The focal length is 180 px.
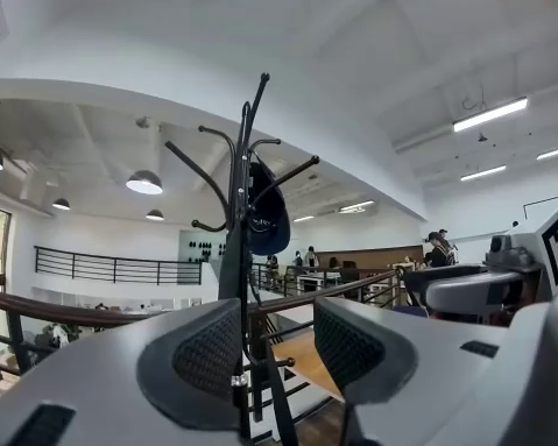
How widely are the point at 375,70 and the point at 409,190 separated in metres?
2.668

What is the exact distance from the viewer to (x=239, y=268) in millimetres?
307

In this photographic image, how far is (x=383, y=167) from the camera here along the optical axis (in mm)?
2575

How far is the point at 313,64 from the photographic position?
5.923 feet

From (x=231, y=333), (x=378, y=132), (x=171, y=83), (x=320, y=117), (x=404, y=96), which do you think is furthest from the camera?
(x=378, y=132)

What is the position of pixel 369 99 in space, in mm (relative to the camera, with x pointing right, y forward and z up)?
(1467, 2261, 1973)

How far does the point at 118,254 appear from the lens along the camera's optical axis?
4.248m

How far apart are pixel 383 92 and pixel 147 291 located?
7.602m

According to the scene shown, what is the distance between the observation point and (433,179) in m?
4.040

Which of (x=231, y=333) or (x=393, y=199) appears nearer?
(x=231, y=333)

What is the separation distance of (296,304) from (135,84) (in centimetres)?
169.5

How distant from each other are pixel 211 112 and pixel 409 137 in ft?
12.993

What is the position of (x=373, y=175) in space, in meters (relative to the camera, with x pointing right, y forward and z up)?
(1.314, 2.218, 0.655)

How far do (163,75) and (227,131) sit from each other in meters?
0.572

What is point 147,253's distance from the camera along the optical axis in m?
4.878

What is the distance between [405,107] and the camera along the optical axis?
2297 millimetres

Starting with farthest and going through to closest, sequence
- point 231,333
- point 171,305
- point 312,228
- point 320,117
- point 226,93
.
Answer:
point 312,228 → point 171,305 → point 320,117 → point 226,93 → point 231,333

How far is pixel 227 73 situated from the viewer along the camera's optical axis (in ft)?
3.485

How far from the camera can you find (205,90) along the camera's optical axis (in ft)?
3.084

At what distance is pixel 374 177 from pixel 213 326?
2.641 m

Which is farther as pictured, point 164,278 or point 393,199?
point 164,278

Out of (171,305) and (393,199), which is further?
(171,305)

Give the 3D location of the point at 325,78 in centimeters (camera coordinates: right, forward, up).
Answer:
(65.2, 196.7, 201.1)
